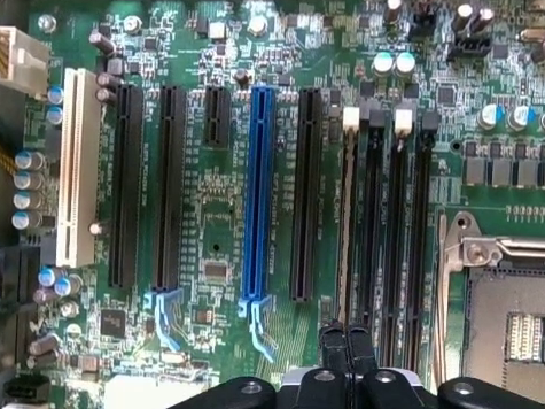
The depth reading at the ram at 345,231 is 191 millimetres.
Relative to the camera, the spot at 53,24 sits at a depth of 218 millimetres.
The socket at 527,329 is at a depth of 179 millimetres.
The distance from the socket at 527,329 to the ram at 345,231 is 86 millimetres.
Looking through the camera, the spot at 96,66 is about 213 millimetres away.
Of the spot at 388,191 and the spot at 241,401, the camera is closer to the spot at 241,401.
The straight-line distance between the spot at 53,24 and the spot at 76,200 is 85 millimetres.
